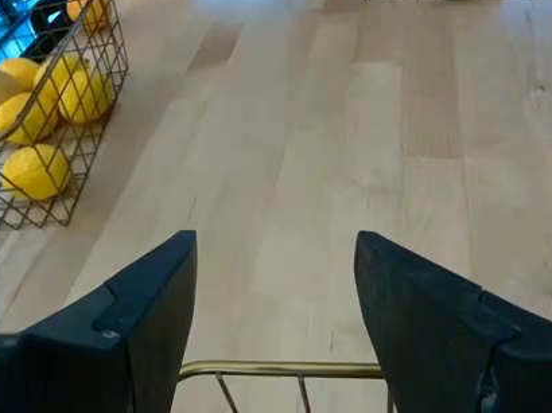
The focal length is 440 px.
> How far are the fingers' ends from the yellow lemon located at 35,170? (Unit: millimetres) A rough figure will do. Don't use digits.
three hundred thirty-five millimetres
